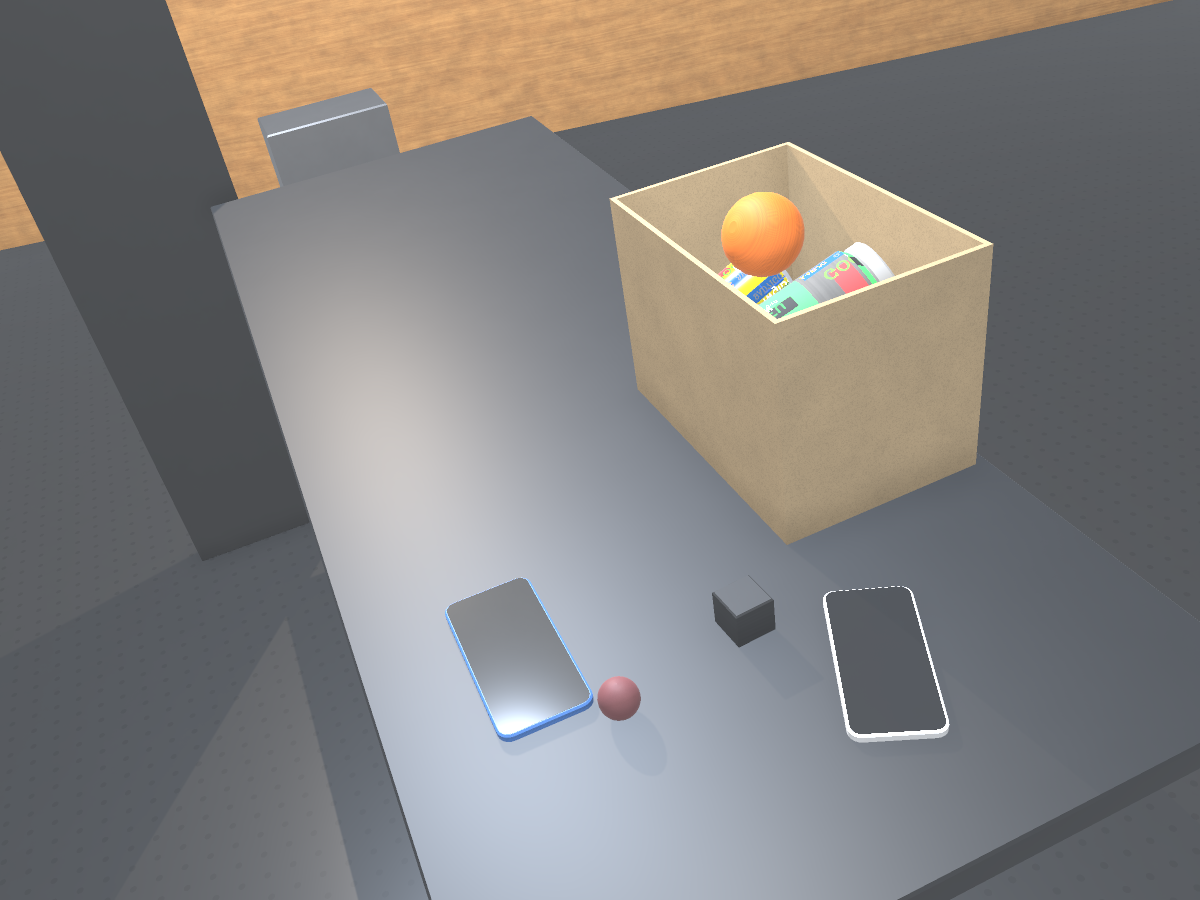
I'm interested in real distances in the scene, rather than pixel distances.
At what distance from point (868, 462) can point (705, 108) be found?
3243 mm

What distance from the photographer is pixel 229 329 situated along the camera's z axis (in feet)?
6.356

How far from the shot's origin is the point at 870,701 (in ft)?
2.493

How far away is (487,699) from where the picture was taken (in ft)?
2.669

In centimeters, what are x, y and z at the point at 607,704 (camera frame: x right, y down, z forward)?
(0.5, 18.5, 77.2)

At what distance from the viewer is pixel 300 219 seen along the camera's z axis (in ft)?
5.525

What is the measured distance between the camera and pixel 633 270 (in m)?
1.028

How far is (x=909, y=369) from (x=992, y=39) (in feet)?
12.212

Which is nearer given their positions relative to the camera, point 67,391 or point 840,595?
point 840,595

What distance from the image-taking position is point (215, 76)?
3.584 meters

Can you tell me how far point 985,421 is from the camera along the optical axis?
2161mm

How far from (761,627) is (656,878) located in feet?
0.721

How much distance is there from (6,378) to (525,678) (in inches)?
105.72

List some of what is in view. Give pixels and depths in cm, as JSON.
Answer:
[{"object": "block", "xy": [744, 611], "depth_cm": 81.2}]

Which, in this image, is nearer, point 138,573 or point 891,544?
point 891,544

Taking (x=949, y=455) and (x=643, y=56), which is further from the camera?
(x=643, y=56)

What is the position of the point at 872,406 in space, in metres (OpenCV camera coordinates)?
(0.224, -0.036, 0.873)

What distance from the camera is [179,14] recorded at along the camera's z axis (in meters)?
3.458
